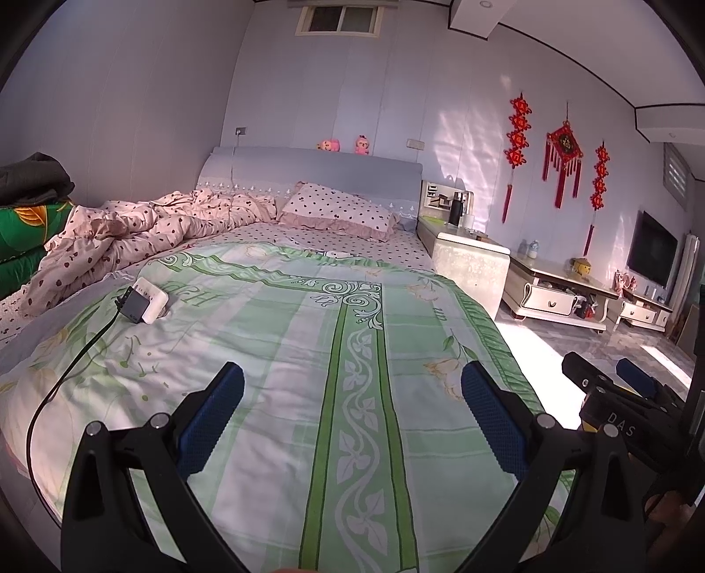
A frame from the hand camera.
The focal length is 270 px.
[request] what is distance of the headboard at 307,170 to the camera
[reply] About 2.078m.
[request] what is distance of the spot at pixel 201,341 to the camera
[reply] About 0.425m.
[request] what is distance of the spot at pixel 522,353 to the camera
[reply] About 1.472m.
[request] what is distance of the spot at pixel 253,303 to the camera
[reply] About 0.596m.
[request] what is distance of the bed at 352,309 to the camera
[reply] About 0.635m.
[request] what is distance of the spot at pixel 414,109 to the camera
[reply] About 2.063m.
